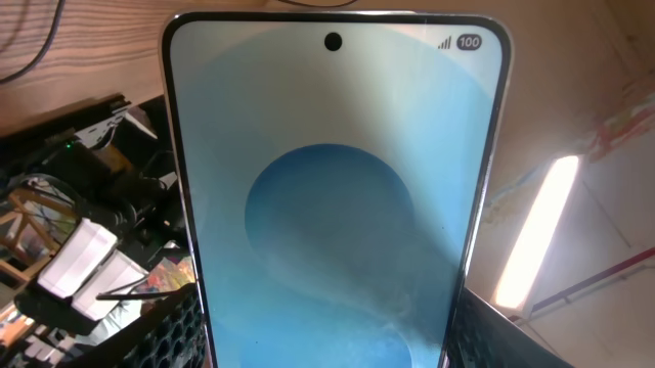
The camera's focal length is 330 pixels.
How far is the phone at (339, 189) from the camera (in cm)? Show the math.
Actual size ~ 6.9 cm
Edge pixels: (181, 189), (483, 189)
Size in pixels = 483 - 181 = 302 px
Depth = focal length * actual size / size in pixels = 330 * 6.9 / 302 = 7.5 cm
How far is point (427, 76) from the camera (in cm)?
6.6
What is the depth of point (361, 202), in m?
0.077
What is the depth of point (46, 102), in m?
0.370
